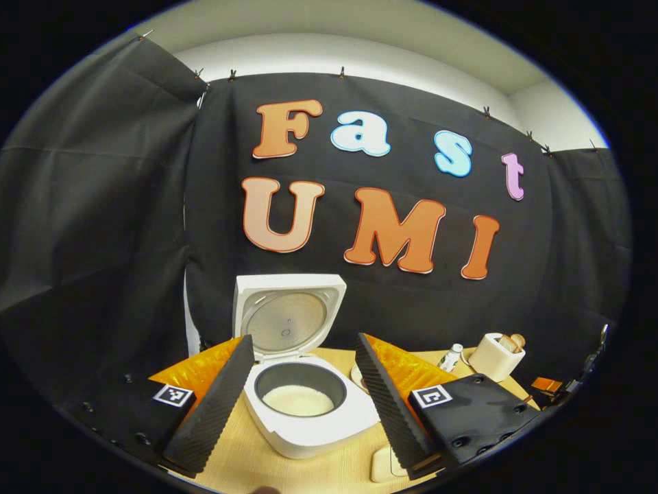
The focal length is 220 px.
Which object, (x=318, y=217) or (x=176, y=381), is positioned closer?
(x=176, y=381)

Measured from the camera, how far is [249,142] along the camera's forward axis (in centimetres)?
75.8

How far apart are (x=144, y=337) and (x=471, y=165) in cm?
154.7

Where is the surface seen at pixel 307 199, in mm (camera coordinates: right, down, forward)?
(-77, -198, 781)

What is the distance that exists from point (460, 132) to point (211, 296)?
1421mm

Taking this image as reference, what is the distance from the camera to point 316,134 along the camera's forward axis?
75.0 cm

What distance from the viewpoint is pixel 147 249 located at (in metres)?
0.593

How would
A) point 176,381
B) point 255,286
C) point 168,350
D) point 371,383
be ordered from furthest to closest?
point 168,350, point 255,286, point 371,383, point 176,381

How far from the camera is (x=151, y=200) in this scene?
1.928 ft

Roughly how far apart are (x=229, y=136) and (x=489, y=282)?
53.93 inches

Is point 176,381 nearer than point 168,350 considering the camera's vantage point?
Yes

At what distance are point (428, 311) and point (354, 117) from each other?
94.6cm

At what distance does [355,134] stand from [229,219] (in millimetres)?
642

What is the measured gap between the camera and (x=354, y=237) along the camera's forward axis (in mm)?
792

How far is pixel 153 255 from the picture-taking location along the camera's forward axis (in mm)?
626

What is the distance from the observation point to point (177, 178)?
0.714 m

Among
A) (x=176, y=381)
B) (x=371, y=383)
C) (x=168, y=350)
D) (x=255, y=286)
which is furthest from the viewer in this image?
(x=168, y=350)

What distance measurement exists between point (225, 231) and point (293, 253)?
315 millimetres

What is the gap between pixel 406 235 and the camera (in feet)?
2.568

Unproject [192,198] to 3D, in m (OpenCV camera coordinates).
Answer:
(-0.579, -0.241, 0.786)

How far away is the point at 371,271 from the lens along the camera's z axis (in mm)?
811

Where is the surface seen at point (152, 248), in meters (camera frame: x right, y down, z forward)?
(-0.652, 0.005, 0.621)

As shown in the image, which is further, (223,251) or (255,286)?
(223,251)
